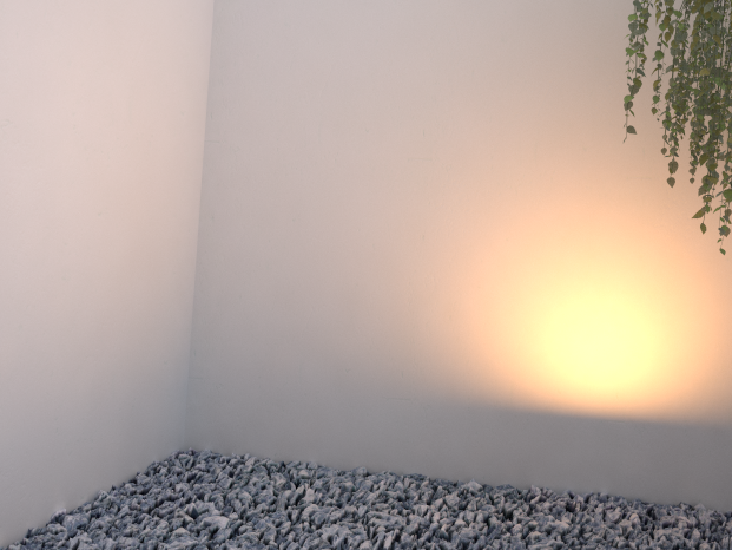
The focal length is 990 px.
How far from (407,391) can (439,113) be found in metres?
1.01

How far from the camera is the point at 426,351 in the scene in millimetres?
3640

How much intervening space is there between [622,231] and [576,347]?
1.45 ft

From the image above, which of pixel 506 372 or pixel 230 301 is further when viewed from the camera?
pixel 230 301

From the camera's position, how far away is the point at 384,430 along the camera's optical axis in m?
3.71

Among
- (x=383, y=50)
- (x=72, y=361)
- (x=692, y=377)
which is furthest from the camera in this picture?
(x=383, y=50)

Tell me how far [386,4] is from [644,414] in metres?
1.75

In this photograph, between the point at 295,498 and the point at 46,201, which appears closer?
the point at 46,201

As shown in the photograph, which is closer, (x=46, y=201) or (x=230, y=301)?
(x=46, y=201)

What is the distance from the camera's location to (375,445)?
3.72m

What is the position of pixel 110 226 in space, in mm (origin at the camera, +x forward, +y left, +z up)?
(3273, 769, 150)

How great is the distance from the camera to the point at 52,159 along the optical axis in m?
2.95

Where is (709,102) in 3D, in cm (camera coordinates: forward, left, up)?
(276, -98, 50)

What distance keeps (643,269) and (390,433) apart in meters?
1.10

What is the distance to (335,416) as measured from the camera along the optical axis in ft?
12.3

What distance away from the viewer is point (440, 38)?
11.6 feet

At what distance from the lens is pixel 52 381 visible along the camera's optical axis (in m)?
3.07

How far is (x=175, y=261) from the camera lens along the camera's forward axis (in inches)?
146

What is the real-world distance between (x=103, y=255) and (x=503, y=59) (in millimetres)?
1458

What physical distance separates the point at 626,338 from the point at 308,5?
5.46 ft

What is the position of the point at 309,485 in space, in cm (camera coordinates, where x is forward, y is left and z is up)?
(350, 17, -72)

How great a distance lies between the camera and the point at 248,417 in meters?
3.85

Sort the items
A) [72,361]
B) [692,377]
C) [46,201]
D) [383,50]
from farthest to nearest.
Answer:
[383,50] > [692,377] > [72,361] > [46,201]
